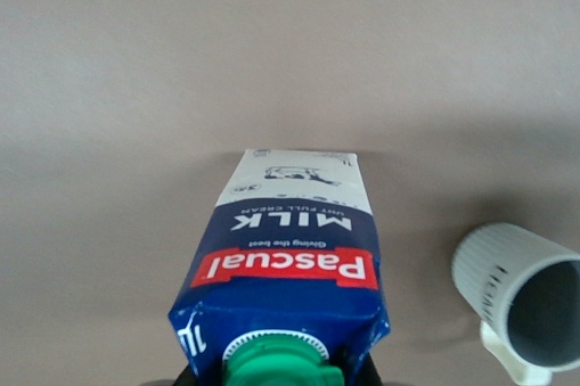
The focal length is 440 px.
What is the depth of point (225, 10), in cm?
32.4
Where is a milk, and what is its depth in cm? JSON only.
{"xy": [287, 276], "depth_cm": 13.3}
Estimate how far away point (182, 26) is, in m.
0.325
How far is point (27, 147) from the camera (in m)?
0.338
